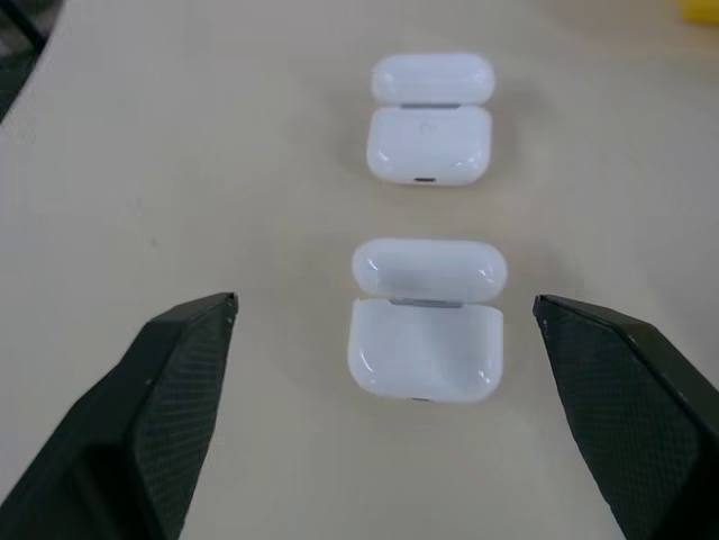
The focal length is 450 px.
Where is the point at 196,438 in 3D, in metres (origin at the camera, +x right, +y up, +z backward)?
(-0.027, -0.028, -0.074)

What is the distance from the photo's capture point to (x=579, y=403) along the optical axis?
82 millimetres

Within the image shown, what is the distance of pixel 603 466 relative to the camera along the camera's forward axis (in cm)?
7.4

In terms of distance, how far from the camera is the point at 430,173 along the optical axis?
5.96 inches

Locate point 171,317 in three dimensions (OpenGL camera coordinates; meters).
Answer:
(-0.032, -0.008, -0.076)

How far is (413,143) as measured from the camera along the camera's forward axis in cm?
15.5

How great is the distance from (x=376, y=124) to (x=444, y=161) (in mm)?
31

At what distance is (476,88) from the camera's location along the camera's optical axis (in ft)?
0.51

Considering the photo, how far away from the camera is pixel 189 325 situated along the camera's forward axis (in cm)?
7.4

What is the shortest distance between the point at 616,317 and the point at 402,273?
0.07 meters

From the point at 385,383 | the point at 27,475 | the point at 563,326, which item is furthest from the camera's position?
the point at 385,383

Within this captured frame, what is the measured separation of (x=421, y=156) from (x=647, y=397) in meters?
0.11

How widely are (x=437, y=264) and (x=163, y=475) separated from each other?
0.300ft

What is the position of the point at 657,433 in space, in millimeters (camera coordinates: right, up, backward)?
(43, -23, -62)

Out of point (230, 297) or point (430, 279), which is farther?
point (430, 279)

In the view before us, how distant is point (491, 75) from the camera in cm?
15.6

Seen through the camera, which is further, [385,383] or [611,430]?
[385,383]

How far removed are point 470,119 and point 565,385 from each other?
0.330 ft

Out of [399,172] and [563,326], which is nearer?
[563,326]

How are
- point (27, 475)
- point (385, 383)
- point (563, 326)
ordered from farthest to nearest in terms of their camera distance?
point (385, 383) → point (563, 326) → point (27, 475)

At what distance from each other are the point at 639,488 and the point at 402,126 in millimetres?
129

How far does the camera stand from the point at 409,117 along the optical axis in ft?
0.53

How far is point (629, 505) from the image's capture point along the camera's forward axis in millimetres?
67
